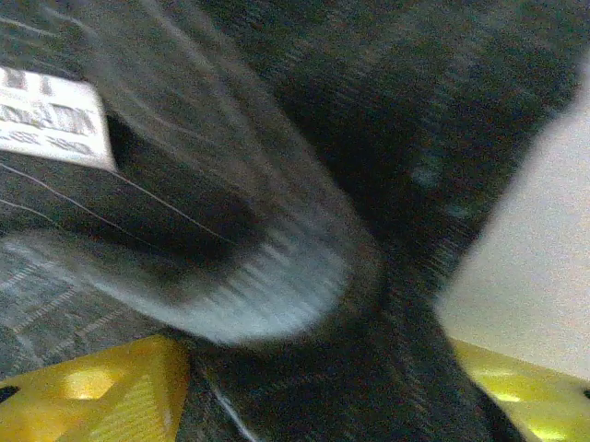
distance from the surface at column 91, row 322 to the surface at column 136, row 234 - 38 mm
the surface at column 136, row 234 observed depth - 101 mm
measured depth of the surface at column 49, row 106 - 88 mm
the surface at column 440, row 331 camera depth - 75 mm
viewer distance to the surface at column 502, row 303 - 79 mm
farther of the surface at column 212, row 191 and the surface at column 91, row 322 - the surface at column 91, row 322
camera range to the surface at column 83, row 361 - 74 mm
